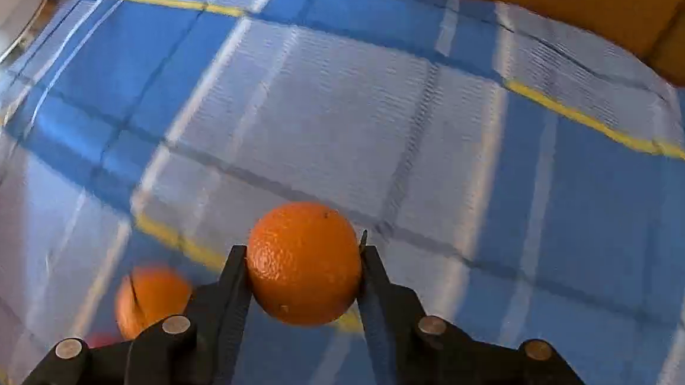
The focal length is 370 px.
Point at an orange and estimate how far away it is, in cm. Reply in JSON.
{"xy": [305, 267], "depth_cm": 9.7}
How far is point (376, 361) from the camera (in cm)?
7.7
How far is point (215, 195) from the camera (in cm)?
18.8
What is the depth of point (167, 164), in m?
0.198
